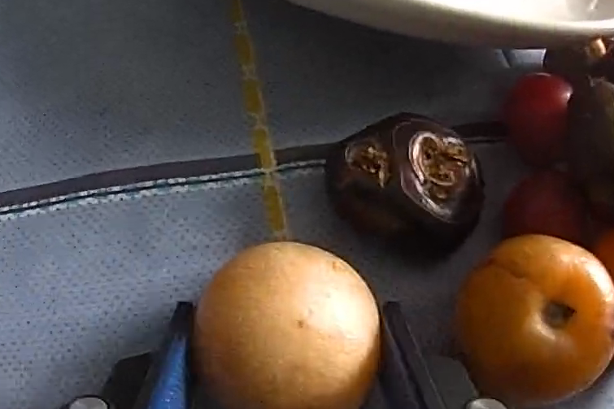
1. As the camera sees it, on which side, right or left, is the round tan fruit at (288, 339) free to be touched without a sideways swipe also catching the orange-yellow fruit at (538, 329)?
left
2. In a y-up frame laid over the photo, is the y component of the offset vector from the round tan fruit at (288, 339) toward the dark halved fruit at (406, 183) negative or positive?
positive
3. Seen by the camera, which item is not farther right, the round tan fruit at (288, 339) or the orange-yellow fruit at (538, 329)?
the round tan fruit
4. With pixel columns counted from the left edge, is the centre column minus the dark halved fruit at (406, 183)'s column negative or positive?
negative
